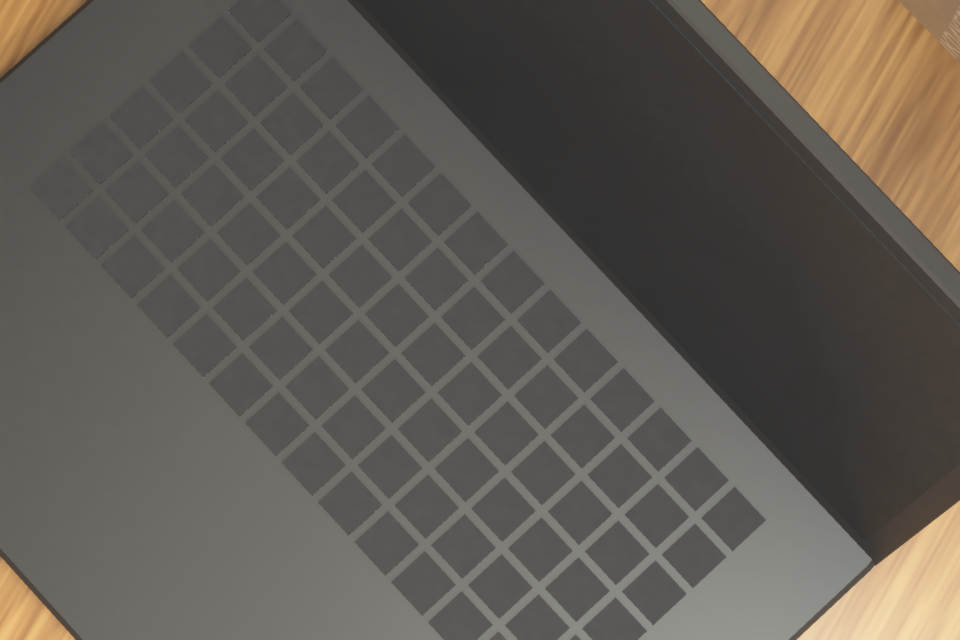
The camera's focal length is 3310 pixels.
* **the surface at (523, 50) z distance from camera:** 109.0 centimetres.
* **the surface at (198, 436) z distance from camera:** 116.4 centimetres.
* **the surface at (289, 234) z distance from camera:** 117.4 centimetres.
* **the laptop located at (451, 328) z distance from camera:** 116.9 centimetres.
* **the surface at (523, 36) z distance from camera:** 108.2 centimetres.
